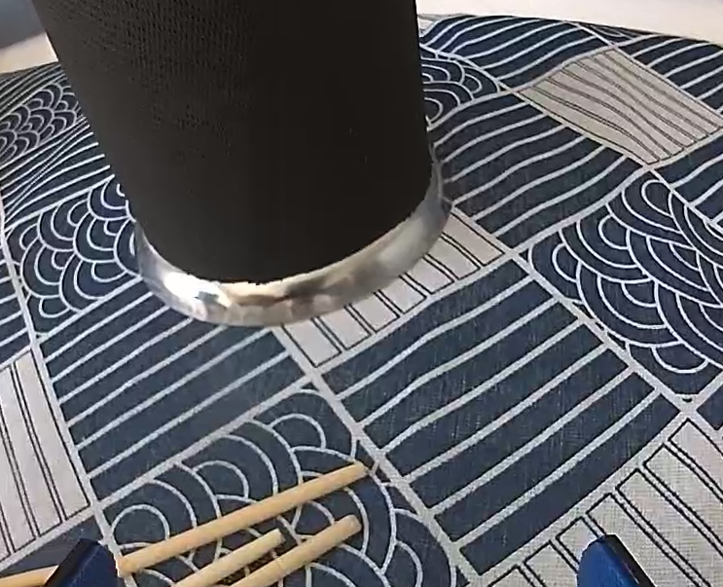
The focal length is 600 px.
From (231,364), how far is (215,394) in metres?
0.011

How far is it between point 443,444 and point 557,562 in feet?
0.139

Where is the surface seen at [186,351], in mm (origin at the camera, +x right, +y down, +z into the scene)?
(-55, 17, 181)

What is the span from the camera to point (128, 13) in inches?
4.55

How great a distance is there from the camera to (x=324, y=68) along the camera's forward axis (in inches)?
5.43

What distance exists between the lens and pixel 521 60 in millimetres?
270

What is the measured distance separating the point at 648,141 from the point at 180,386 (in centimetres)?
20.2

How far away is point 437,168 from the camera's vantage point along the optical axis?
0.695ft

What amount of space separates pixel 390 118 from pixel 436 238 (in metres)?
0.049

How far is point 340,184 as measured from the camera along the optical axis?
165 millimetres

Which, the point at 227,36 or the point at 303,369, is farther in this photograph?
the point at 303,369

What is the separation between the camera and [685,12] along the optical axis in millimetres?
312

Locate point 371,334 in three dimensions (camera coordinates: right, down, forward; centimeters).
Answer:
(0.3, 1.2, 17.7)

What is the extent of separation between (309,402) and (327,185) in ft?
0.197

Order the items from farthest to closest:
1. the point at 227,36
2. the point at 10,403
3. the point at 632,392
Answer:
the point at 10,403, the point at 632,392, the point at 227,36

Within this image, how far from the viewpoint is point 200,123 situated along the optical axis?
0.458 feet

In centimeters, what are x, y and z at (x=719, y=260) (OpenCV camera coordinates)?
(12.2, -1.5, 17.9)

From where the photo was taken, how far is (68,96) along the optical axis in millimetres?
323

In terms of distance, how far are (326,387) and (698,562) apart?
0.111m

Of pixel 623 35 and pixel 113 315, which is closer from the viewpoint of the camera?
pixel 113 315

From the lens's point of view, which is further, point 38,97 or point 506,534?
point 38,97

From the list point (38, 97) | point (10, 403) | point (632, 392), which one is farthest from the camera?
point (38, 97)

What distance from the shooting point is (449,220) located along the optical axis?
0.204 m
